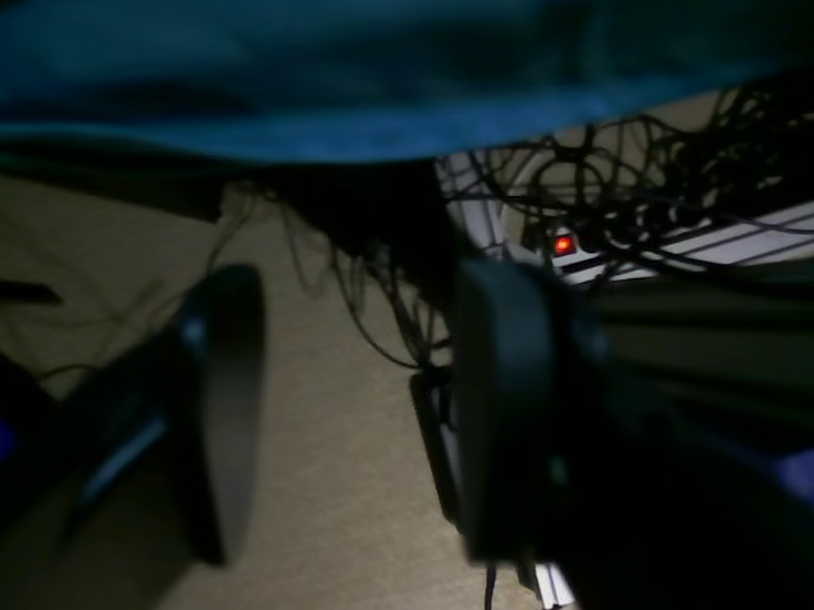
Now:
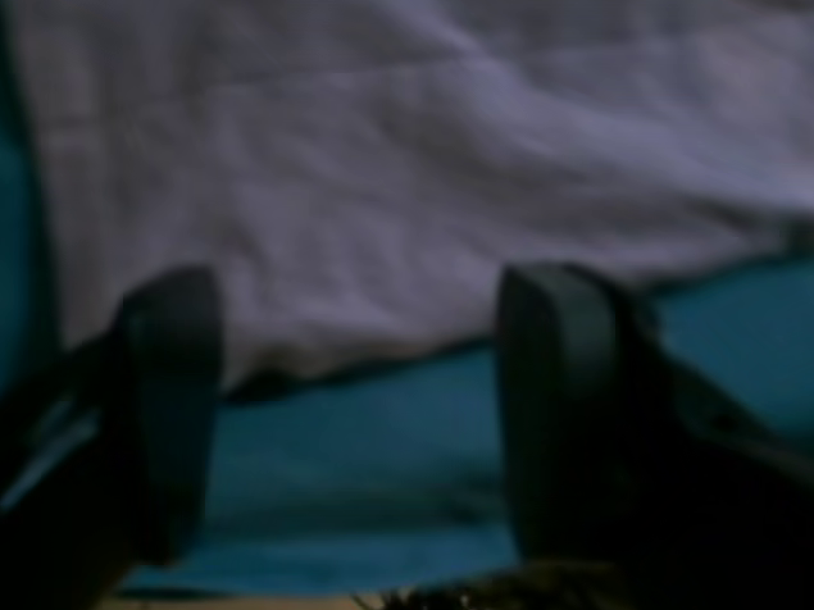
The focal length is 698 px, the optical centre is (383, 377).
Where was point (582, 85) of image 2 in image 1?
out of view
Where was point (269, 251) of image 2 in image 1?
out of view
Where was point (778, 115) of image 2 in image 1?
out of view
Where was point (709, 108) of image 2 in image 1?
out of view
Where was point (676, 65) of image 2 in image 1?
out of view
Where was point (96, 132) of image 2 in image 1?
out of view
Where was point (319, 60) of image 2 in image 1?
out of view
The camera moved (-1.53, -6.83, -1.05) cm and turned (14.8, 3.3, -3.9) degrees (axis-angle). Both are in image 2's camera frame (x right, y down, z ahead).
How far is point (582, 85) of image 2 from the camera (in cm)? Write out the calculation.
Match in image 1: out of view, so can't triangulate
Depth by eye ≈ 21.3 cm
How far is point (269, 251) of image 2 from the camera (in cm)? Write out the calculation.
Match in image 1: out of view, so can't triangulate
Depth by eye ≈ 19.6 cm
